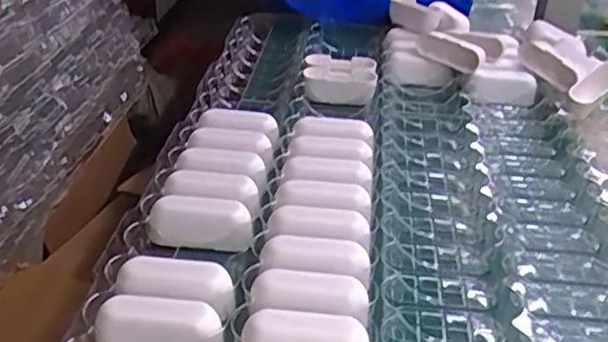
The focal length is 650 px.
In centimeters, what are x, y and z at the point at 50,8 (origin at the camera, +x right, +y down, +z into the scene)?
(-35.7, -22.9, 91.4)

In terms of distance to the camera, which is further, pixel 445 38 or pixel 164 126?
pixel 164 126

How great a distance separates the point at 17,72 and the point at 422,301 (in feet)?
2.26

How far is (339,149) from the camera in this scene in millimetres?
470

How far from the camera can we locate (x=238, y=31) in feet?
2.21

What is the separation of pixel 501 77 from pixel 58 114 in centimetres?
68.4

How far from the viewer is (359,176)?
44.4cm

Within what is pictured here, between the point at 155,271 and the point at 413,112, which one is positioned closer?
the point at 155,271

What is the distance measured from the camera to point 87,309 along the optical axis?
0.33 meters

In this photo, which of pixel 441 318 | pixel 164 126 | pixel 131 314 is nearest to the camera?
pixel 131 314

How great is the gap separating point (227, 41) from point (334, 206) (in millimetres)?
294

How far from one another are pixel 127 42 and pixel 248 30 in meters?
0.66

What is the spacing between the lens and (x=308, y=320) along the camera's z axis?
1.065 ft

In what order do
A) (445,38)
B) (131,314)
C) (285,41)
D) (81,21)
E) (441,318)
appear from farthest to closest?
1. (81,21)
2. (285,41)
3. (445,38)
4. (441,318)
5. (131,314)

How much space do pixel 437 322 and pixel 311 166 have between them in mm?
141

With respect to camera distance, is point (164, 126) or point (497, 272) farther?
point (164, 126)

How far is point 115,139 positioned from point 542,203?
1066 millimetres

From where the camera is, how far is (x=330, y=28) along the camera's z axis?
741 mm

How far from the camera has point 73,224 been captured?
120.4cm

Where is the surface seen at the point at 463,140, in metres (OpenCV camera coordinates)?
(0.132, -0.025, 0.535)

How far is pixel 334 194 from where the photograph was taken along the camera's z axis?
1.394 ft

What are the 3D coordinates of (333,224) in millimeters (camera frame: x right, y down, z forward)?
(18, 32, 393)

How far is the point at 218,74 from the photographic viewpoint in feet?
1.95
